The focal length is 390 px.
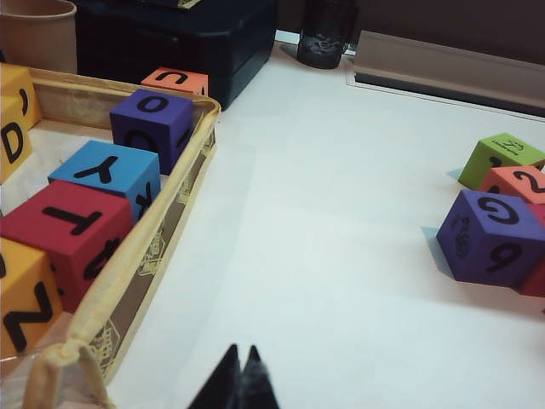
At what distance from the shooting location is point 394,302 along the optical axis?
26.8cm

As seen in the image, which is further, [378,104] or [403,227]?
[378,104]

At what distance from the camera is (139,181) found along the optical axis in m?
0.25

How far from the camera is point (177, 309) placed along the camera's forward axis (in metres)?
0.24

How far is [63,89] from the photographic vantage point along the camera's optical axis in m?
0.36

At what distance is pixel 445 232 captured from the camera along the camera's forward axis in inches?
12.45

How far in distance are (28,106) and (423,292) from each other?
14.80 inches

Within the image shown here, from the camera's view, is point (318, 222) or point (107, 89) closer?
point (318, 222)

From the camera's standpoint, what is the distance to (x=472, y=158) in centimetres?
39.5

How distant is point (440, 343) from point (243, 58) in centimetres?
37.4

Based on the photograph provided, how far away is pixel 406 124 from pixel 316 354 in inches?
14.42

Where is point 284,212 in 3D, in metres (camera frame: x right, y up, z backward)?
(0.004, -0.006, -0.327)

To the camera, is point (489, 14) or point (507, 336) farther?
point (489, 14)

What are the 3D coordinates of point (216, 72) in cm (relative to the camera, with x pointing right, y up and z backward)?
(-6.8, 14.4, -41.7)

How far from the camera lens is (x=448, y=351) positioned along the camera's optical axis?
0.801ft

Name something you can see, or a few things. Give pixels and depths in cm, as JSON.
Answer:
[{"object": "cloth-lined basket", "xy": [205, 129], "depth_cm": 32.6}]

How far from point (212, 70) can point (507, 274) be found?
1.099 feet

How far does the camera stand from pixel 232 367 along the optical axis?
0.282ft
